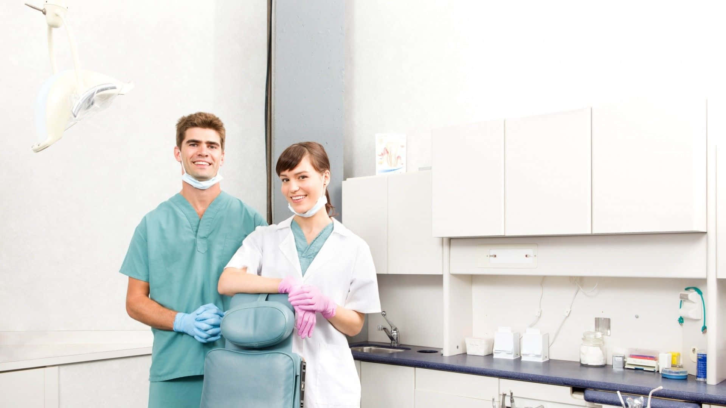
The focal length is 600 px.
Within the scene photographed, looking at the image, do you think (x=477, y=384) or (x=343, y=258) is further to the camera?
(x=477, y=384)

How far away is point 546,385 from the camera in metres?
2.89

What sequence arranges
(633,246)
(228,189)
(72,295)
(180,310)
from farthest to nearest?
(228,189) > (72,295) > (633,246) > (180,310)

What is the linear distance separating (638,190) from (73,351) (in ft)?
9.68

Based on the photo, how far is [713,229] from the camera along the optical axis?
2.71 metres

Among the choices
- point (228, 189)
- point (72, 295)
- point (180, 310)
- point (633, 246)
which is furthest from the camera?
point (228, 189)

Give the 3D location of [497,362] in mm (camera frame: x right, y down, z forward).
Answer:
(744, 876, 3318)

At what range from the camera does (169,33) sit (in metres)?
4.09

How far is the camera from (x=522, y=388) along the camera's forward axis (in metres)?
2.96

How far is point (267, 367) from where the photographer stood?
214 cm

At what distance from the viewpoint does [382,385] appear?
350 cm

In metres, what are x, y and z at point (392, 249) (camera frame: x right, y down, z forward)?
(0.19, 0.29, 3.82)

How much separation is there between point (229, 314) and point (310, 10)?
2.59 m

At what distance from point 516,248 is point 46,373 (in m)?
2.50

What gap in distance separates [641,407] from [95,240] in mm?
3092

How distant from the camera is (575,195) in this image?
2.97 m

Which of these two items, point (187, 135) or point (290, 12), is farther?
point (290, 12)

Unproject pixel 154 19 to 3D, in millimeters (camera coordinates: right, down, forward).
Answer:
(-1397, -1240, 4023)

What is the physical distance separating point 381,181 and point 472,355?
1216mm

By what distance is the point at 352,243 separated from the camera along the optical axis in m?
2.59

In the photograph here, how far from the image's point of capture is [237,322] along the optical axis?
2209 millimetres

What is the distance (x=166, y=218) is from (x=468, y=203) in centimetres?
163
